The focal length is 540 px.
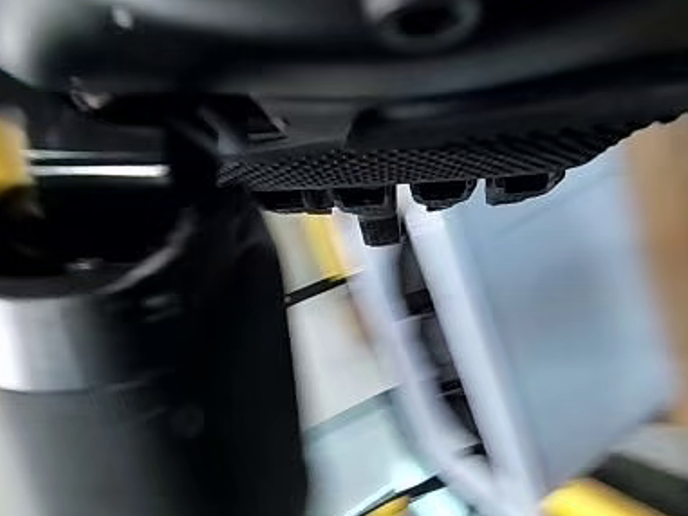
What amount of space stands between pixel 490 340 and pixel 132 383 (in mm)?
664

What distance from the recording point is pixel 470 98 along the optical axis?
52mm

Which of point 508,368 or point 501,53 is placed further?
point 508,368

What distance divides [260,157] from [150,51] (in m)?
0.02

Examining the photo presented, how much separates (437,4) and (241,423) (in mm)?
50

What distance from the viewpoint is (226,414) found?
0.211 ft

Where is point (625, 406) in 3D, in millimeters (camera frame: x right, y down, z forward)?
(410, 216, 746)

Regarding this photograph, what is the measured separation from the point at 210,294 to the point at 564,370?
744 mm

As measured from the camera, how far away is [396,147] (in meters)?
0.06

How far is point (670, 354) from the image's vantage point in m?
0.77

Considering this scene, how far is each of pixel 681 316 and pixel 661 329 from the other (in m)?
0.04

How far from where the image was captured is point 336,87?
51 mm

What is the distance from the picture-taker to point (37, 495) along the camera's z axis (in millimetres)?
65

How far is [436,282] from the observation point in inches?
26.29

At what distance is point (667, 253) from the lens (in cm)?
77.7

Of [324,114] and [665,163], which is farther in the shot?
[665,163]

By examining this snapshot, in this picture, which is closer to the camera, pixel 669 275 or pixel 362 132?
pixel 362 132

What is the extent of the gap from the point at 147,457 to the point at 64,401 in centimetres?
1.1

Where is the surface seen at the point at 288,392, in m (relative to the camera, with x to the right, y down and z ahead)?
(-0.008, 0.019, 0.074)

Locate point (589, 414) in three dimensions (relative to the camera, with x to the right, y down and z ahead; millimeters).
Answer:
(347, 220, 726)

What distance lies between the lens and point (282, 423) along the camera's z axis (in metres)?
0.07
